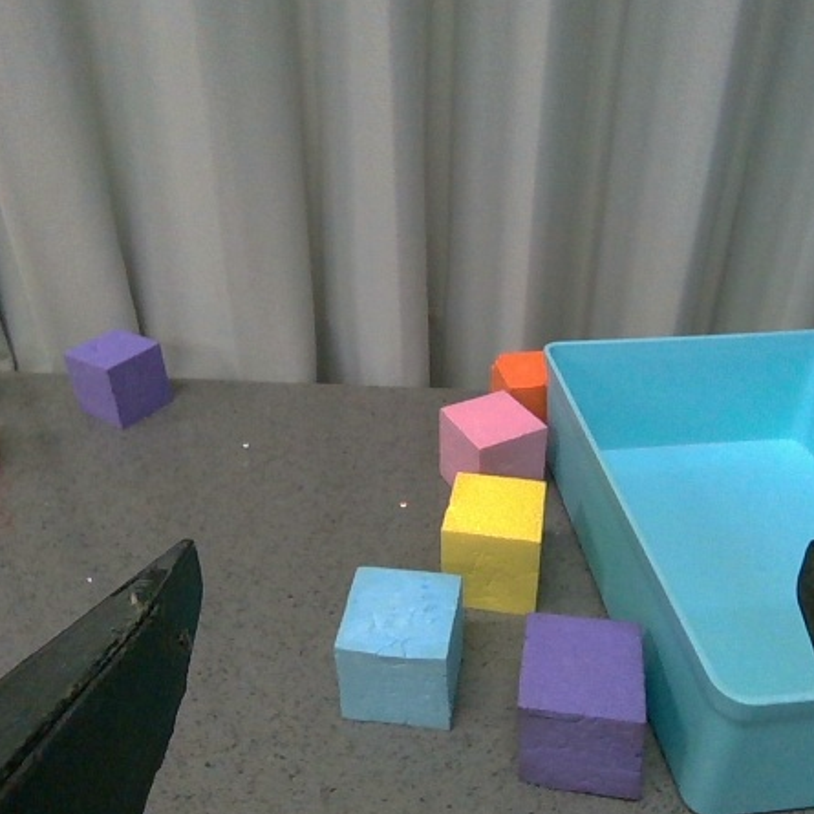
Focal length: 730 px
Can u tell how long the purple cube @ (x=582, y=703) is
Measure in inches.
3.2 inches
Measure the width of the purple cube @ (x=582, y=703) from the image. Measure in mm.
57 millimeters
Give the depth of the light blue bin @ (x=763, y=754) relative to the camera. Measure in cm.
30.9 centimeters
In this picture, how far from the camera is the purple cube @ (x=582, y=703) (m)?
0.331 meters
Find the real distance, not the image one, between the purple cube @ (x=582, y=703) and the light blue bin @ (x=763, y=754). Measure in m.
0.078 meters
